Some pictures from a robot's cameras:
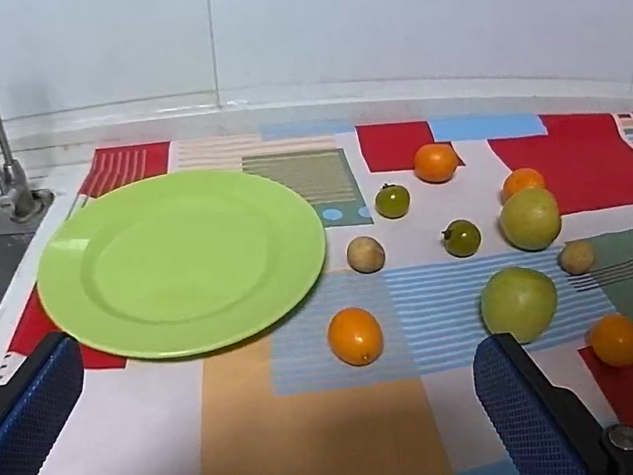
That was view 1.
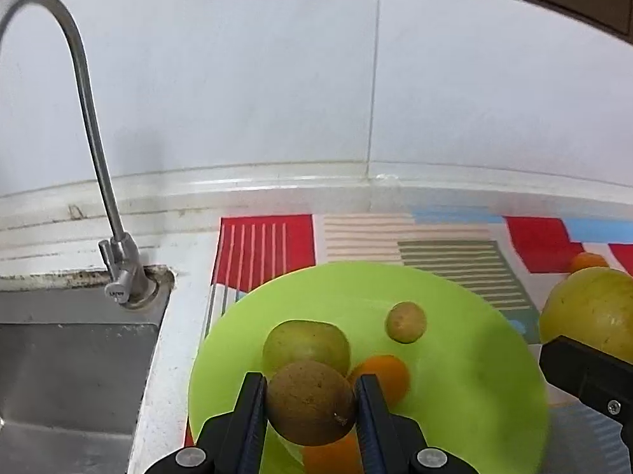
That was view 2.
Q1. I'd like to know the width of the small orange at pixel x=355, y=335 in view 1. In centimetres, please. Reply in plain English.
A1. The width across the small orange at pixel x=355, y=335 in view 1 works out to 3.2 cm.

